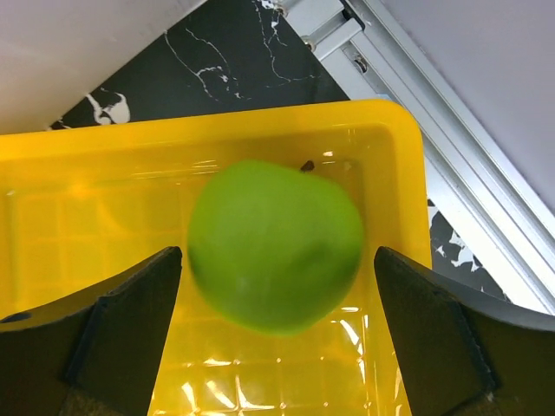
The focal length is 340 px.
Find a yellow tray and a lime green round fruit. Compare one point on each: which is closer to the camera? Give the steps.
Yellow tray: at (99, 197), depth ≈ 20.5 cm
Lime green round fruit: at (276, 233), depth ≈ 13.0 cm
Comparison: 13.0 < 20.5
Closer: lime green round fruit
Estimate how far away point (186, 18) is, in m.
0.21
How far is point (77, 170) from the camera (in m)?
0.17
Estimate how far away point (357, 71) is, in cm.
21.7
